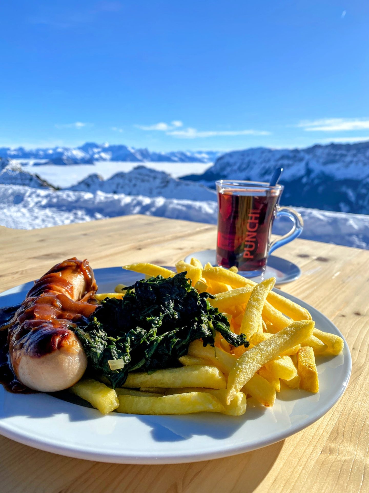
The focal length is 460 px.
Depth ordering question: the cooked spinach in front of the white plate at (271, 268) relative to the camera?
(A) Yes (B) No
(A)

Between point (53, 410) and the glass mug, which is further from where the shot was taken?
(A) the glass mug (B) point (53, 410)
(A)

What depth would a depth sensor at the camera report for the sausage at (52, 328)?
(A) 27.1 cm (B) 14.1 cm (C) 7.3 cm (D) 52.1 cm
(A)

